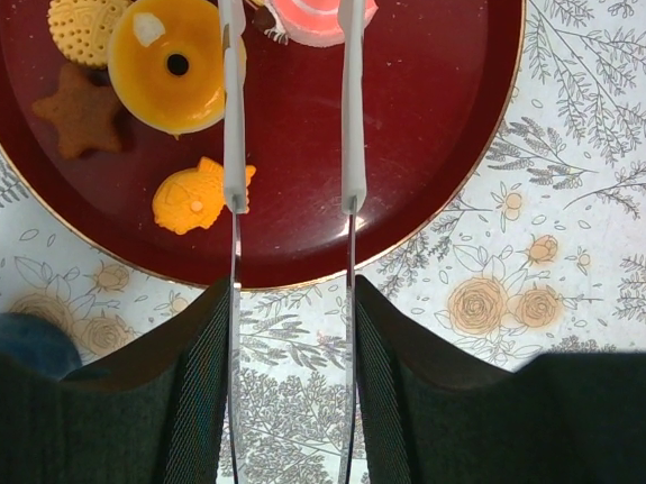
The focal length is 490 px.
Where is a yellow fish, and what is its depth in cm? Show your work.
Location: (189, 197)
Endpoints: (177, 173), (207, 228)
Apparent span = √((207 - 177)² + (228 - 173)²) = 63 px
True span ≈ 3.6 cm
Depth = focal length × true span / apparent span = 490 × 3.6 / 63 = 28.0 cm
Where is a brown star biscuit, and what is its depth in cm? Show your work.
Location: (83, 107)
Endpoints: (58, 77), (104, 150)
Apparent span = √((104 - 58)² + (150 - 77)²) = 86 px
True span ≈ 4.4 cm
Depth = focal length × true span / apparent span = 490 × 4.4 / 86 = 25.1 cm
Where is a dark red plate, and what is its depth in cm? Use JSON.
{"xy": [444, 32], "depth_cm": 28.3}
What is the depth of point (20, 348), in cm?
25.6
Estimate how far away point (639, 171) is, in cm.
30.6
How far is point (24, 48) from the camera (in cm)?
27.0
